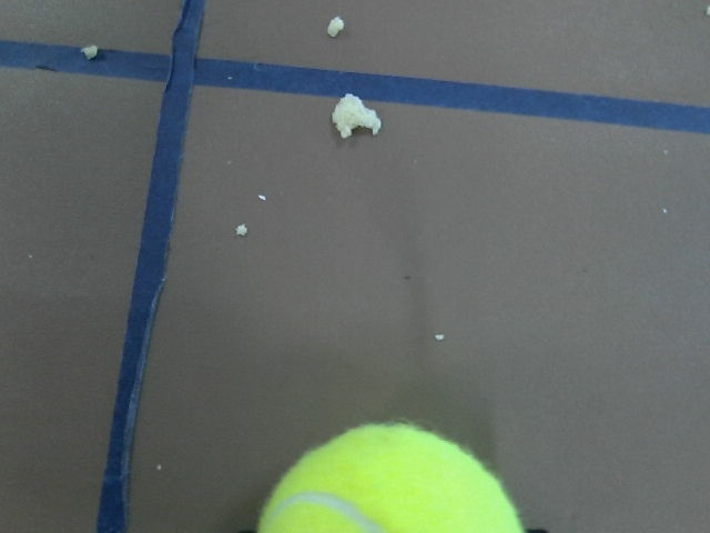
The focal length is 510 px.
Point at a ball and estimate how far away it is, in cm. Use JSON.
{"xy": [383, 478], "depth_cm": 12.3}
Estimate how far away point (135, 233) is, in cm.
17.2
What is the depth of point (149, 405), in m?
0.165
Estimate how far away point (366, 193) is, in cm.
17.5
